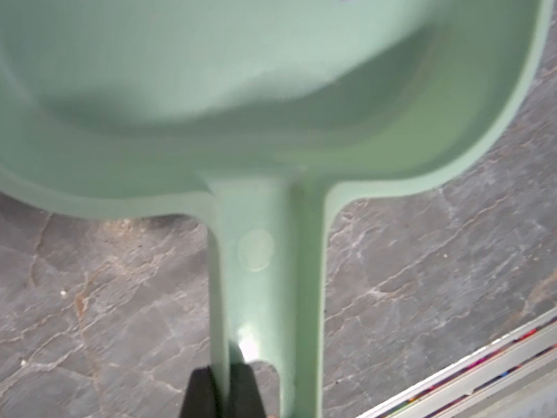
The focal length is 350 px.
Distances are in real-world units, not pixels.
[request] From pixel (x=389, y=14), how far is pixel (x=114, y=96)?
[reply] It's about 83 mm.
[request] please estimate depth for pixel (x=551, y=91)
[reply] Maybe 158 mm.
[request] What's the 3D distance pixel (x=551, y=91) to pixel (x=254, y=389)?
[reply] About 155 mm apart.
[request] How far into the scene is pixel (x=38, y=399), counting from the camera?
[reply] I'd say 132 mm.
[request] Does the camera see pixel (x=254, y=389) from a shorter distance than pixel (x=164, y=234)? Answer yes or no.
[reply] yes
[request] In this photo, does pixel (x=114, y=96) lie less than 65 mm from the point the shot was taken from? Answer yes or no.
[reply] no
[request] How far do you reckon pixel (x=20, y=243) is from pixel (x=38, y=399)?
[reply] Close to 71 mm.
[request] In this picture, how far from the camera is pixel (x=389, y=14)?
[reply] 110 mm or so.
